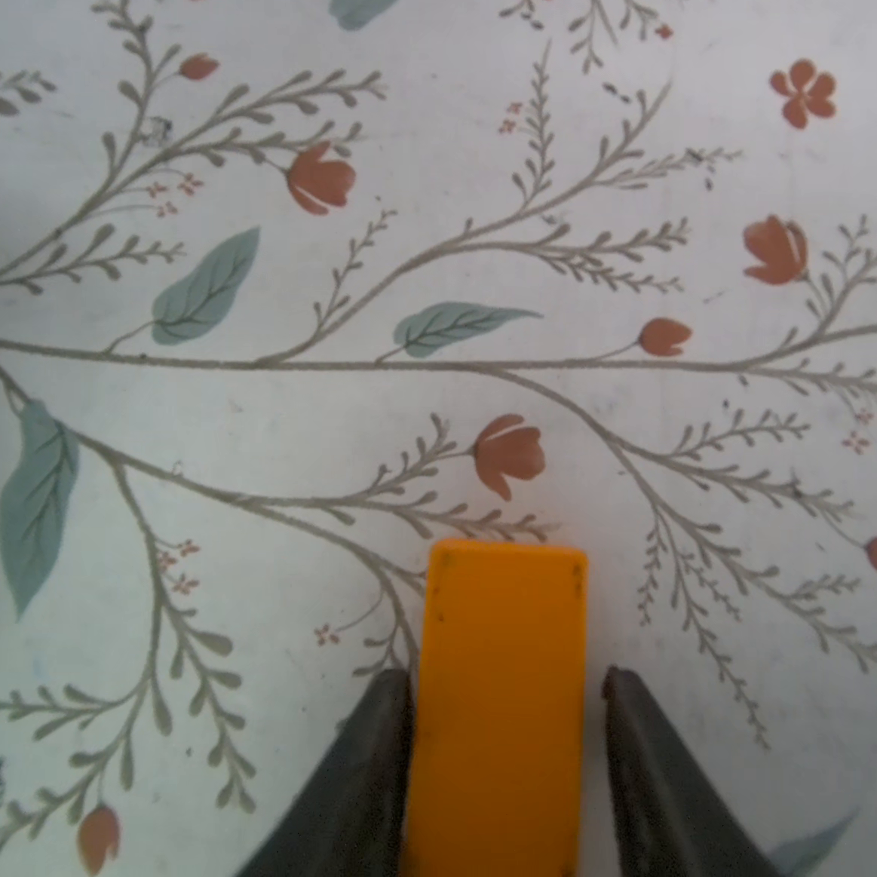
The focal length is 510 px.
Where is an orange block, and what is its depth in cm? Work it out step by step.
Position in the image: (492, 818)
Opposite edges: (415, 707), (582, 720)
Apparent size = sqrt((582 - 415)^2 + (720 - 707)^2) = 168 px
Real size: about 2.8 cm
Distance = focal length * real size / apparent size = 510 * 2.8 / 168 = 8.5 cm
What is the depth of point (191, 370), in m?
0.110
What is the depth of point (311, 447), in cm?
10.7
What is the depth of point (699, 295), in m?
0.113
